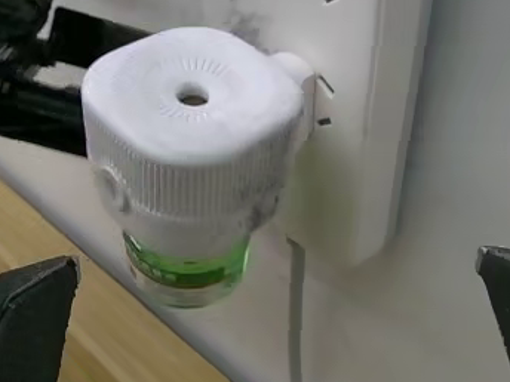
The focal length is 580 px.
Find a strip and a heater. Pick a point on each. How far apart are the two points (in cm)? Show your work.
Strip: at (380, 51), depth ≈ 16.8 cm
Heater: at (193, 131), depth ≈ 14.1 cm
Offset across the image ≈ 5.9 cm
Depth offset = 16.8 - 14.1 = 2.7 cm
Straight-line distance = √(offset across the image² + depth offset²) = √(5.9² + 2.7²) = 6.5 cm
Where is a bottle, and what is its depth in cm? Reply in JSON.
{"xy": [187, 267], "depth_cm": 17.4}
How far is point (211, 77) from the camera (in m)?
0.158
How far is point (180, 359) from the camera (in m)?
0.392
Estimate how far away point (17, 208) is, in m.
0.550
